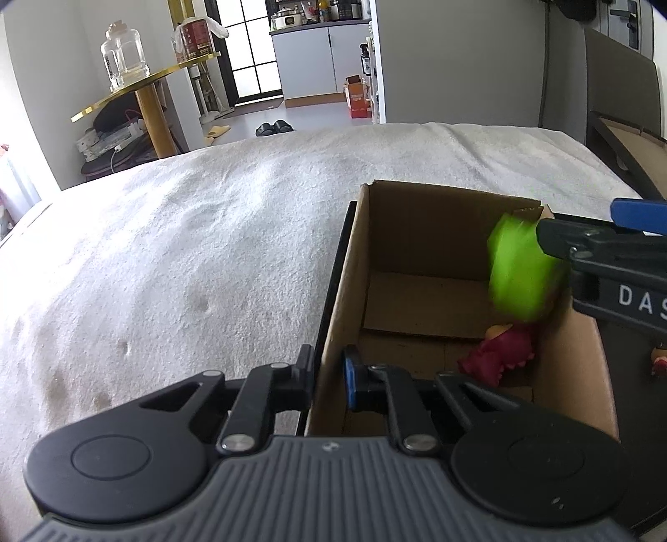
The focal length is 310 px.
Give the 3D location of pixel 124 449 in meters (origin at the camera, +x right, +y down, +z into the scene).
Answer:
(-0.044, 0.037, 0.048)

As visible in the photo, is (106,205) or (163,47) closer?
(106,205)

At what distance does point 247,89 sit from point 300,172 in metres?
2.783

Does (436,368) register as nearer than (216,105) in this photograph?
Yes

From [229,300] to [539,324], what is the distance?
259mm

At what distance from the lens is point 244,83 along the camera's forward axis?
99.47 inches

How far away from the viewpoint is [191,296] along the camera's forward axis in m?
0.287

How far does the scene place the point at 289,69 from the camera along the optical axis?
206.9cm

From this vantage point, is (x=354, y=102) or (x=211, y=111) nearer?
(x=354, y=102)

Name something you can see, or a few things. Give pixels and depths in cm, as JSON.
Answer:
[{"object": "red plush-like toy", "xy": [500, 355], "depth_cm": 17.3}, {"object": "white bed cover", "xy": [188, 259], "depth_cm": 33.4}, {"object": "cardboard box", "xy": [421, 234], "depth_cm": 22.9}]

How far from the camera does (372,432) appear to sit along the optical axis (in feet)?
0.559

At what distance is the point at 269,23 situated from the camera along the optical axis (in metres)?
2.042

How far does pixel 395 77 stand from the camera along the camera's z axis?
46.21 inches

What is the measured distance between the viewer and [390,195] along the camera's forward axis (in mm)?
213

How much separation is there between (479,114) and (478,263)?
1424 millimetres

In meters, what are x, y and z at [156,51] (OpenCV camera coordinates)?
(-0.889, -1.170, 1.106)

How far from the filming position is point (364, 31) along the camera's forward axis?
179.9 centimetres

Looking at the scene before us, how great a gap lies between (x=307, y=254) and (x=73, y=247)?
1.548 feet
